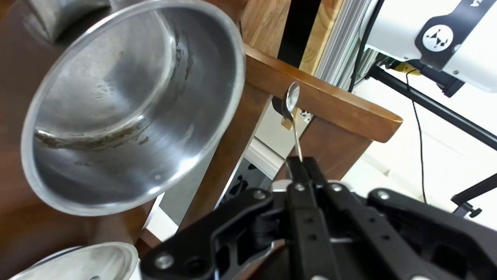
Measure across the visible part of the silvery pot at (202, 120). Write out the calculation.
Physical size ≈ 14.0 cm
Edges: (34, 193), (229, 18)
Size in pixels = sqrt((229 - 34)^2 + (193 - 18)^2) = 262 px
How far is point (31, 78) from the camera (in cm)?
12.1
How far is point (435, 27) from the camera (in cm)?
40.9
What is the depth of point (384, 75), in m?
0.768
